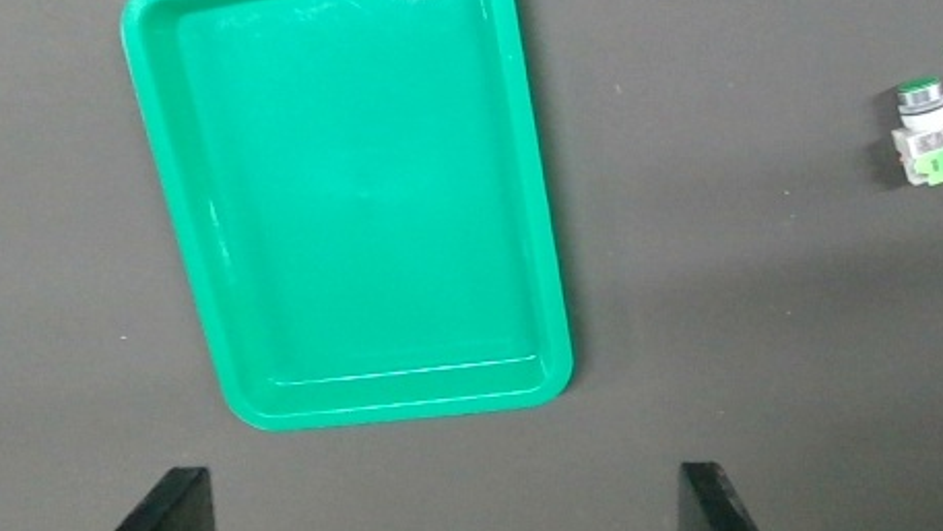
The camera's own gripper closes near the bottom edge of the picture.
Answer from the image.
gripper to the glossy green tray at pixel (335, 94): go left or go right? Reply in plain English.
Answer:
My answer: left.
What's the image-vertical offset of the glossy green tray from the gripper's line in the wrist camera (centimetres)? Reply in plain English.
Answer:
Move 11.1 cm up.
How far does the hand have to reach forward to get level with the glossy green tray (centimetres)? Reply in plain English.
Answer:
39.8 cm more.
